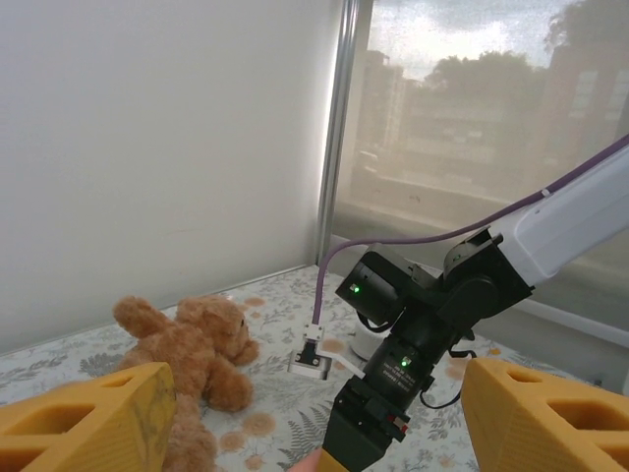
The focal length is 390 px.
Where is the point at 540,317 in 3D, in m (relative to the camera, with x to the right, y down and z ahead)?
(0.463, 0.163, 0.772)

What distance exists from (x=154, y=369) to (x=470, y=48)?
0.91m

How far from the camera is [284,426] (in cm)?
47.7

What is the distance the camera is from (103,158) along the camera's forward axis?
63.2 cm

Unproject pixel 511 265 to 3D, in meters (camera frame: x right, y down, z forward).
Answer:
(0.176, 0.025, 0.337)

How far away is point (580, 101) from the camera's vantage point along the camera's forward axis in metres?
0.69

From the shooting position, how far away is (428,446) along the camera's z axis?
1.537ft

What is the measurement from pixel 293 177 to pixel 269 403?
0.58m

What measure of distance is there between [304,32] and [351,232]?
1.664 ft

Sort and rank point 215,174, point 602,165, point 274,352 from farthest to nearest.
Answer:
point 215,174 → point 274,352 → point 602,165

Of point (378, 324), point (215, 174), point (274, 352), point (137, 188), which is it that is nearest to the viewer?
point (378, 324)

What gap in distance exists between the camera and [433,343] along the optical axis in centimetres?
37.2

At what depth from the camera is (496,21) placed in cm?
76.0

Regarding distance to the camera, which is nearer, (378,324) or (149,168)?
(378,324)

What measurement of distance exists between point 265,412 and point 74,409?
0.47 meters

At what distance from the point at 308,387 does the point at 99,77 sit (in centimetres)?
56.7

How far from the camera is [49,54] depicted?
0.54 m

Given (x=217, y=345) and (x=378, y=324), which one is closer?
(x=378, y=324)

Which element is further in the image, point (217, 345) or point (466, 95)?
point (466, 95)

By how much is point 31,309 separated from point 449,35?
0.94 meters

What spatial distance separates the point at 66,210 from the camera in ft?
2.01

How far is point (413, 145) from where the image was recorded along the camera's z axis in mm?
914

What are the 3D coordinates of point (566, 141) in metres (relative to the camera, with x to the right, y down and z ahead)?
(0.477, -0.177, 0.713)
